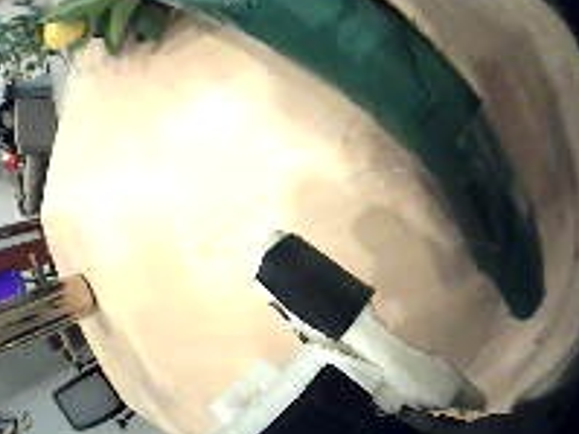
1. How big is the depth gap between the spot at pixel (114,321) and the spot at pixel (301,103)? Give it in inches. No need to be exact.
7 inches.
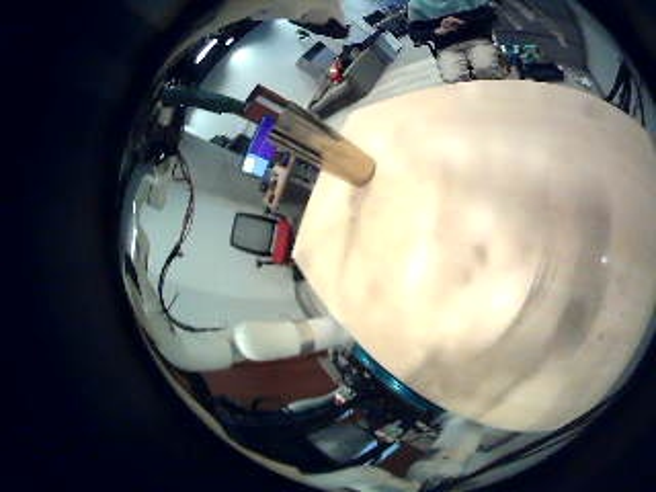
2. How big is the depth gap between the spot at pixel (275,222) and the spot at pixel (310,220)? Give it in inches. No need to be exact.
36 inches.
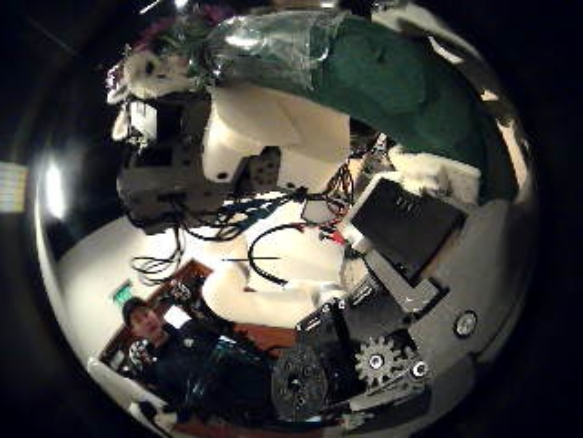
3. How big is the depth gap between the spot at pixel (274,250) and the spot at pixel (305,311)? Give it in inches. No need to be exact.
65 inches.
